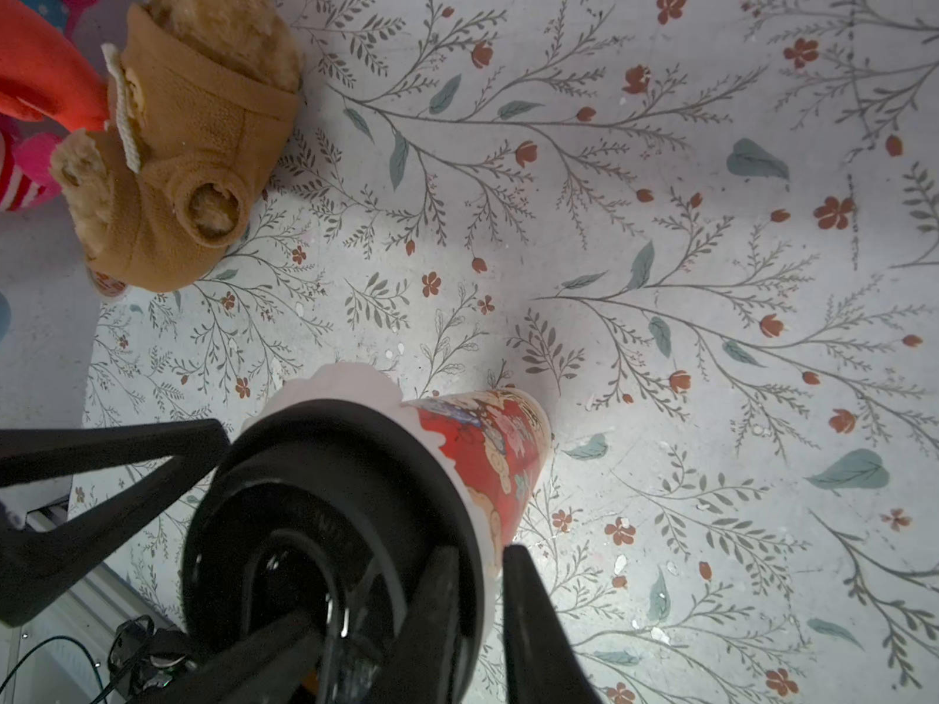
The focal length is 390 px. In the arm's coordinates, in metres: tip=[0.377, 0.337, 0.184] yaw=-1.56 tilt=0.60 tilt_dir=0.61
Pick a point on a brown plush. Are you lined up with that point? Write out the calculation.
Brown plush: pixel (209, 57)
Spot straight below the gripper: (487, 564)
Offset right in the image: about -0.228 m
Offset up in the image: about 0.230 m
Image right, in the arm's axes = (cos(yaw), sin(yaw)) = (cos(-1.56), sin(-1.56)) = (0.011, -1.000)
Image up, in the arm's axes = (-sin(yaw), cos(yaw)) = (1.000, 0.011)
Move = offset right * image right + offset up * image up = -0.228 * (0.011, -1.000) + 0.230 * (1.000, 0.011) = (0.227, 0.231) m
New position = tip + move = (0.377, 0.337) + (0.227, 0.231) = (0.604, 0.568) m
Length of the move = sqrt(0.227^2 + 0.231^2) = 0.324 m
Lined up (within 0.02 m)? 0.324 >= 0.02, so no
